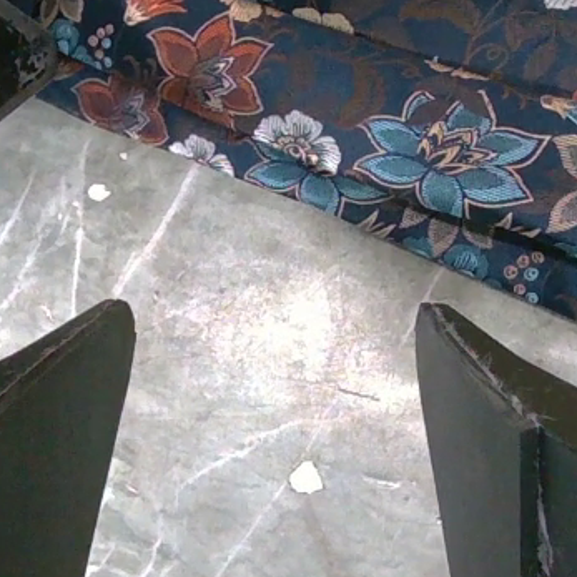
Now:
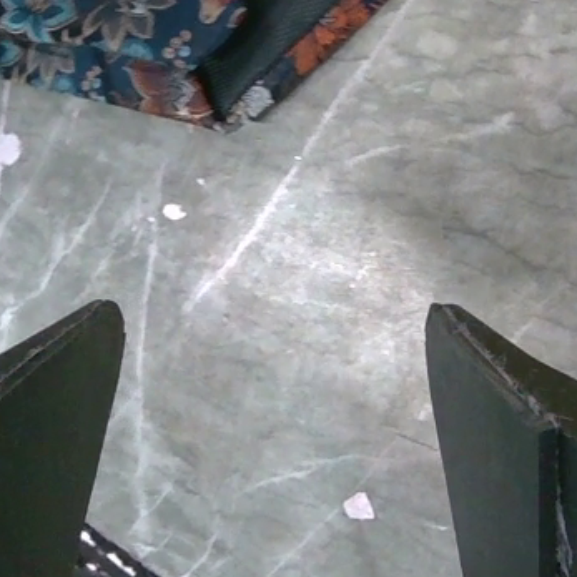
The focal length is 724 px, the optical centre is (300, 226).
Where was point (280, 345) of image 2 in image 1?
[212, 314]
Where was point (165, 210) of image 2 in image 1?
[90, 192]
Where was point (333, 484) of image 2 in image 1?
[277, 458]
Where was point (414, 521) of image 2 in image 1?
[363, 483]
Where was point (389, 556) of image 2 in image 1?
[341, 527]
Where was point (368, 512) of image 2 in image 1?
[315, 483]
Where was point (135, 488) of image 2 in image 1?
hidden
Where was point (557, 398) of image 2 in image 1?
on the gripper
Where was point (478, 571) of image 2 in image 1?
on the gripper
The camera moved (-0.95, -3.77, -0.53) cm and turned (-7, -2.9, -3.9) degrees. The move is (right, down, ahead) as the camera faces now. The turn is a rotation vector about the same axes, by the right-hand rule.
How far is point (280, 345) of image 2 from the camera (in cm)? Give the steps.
Match in image 1: (212, 314)
Lens distortion: small
Without the rotation = (212, 314) rotated by (7, 2.9, 3.9) degrees = (247, 220)
Disparity in y = 220 - 345 = -125 px
Pixels from centre = 220 - 226 = -6 px
Depth = (focal length * move down - pixels from centre * move ahead) / disparity = (724 * (-3.77) - (-6) * (-0.53)) / (-125) = (-2729.48 - 3.18) / (-125) = -2732.66 / (-125) = 21.9 cm
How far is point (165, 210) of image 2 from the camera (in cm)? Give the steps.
Match in image 1: (90, 192)
Lens distortion: small
Without the rotation = (90, 192) rotated by (7, 2.9, 3.9) degrees = (132, 90)
Disparity in y = 90 - 210 = -120 px
Pixels from centre = 90 - 226 = -136 px
Depth = (focal length * move down - pixels from centre * move ahead) / disparity = (724 * (-3.77) - (-136) * (-0.53)) / (-120) = (-2729.48 - 72.08) / (-120) = -2801.56 / (-120) = 23.3 cm
